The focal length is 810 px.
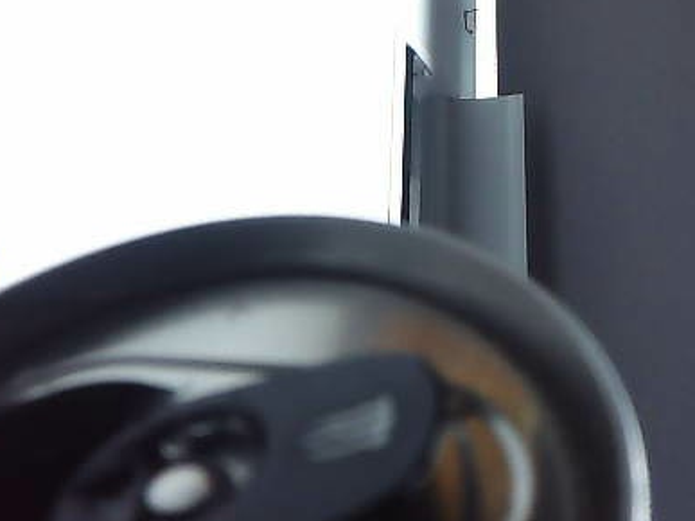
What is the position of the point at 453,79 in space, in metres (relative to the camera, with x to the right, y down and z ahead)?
(0.080, -0.137, 0.609)

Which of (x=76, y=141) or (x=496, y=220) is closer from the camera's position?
(x=76, y=141)

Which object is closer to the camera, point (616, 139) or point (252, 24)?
point (252, 24)

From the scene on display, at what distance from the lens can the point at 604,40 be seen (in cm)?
58.0

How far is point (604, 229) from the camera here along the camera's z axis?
546 millimetres

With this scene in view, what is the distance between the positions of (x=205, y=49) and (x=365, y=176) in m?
0.146

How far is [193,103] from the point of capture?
322 mm

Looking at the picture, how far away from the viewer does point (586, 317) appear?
537 millimetres

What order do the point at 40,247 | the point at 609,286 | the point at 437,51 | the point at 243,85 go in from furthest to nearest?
the point at 437,51 → the point at 609,286 → the point at 243,85 → the point at 40,247

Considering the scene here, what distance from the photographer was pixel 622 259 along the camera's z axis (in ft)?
1.753

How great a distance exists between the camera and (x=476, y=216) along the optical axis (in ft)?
1.838

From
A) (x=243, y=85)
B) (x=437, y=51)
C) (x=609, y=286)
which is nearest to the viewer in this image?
(x=243, y=85)

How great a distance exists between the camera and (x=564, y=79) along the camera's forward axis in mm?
587

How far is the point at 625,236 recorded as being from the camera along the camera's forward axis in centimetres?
53.7

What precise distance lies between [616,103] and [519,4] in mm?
121

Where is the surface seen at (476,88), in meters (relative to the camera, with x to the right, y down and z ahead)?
(0.103, -0.136, 0.637)

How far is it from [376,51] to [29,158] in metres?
0.277

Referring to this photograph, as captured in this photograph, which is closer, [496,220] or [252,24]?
[252,24]

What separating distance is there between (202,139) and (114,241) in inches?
2.59

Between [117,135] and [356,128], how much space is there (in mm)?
191

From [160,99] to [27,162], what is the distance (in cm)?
6.8

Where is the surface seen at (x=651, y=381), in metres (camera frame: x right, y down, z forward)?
(0.191, 0.077, 0.507)

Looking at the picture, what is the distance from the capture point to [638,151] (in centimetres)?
54.8
